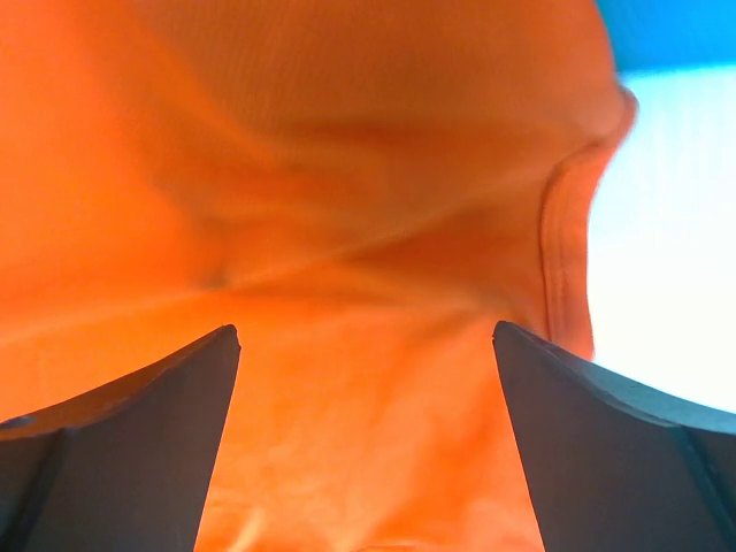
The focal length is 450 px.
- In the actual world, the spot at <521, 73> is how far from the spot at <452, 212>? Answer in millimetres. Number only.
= 49
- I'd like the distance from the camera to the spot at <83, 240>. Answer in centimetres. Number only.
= 18.7
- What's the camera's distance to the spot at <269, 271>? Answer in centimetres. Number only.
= 18.5
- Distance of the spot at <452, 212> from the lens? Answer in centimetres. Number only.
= 16.0
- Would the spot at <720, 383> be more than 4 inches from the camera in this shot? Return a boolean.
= true
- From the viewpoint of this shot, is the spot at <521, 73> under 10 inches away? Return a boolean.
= true
